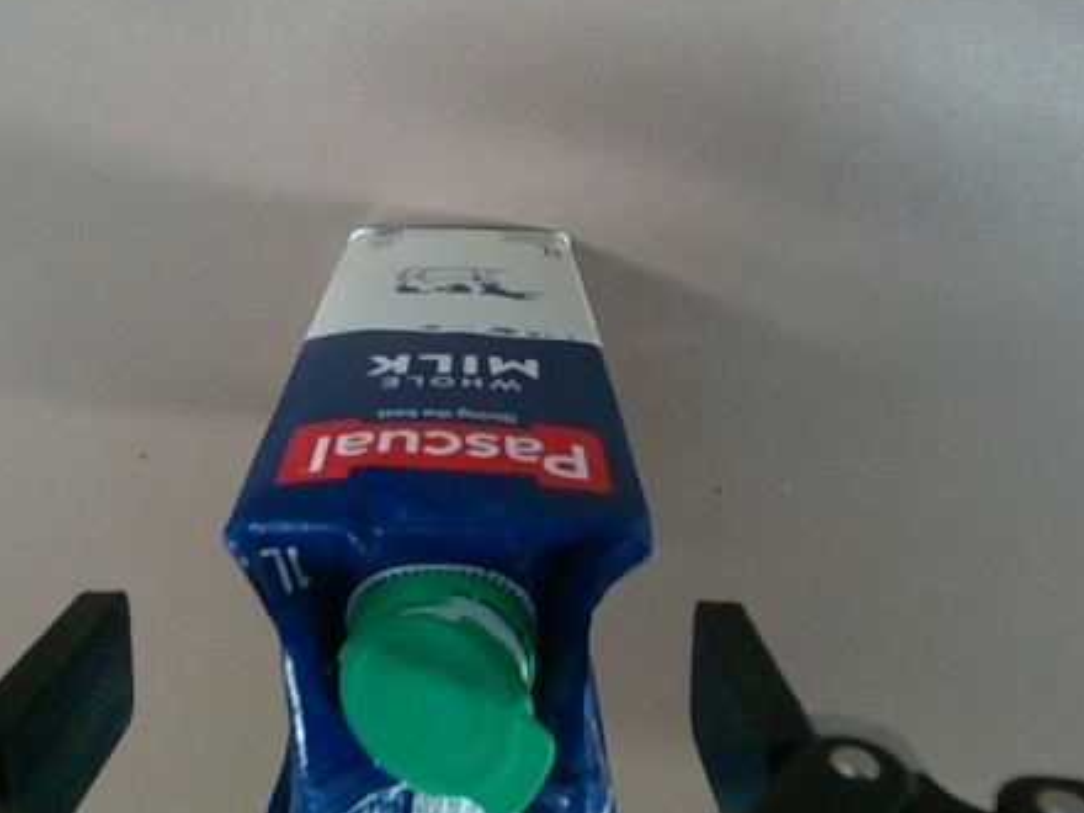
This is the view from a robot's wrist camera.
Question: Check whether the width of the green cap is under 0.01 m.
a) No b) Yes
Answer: a

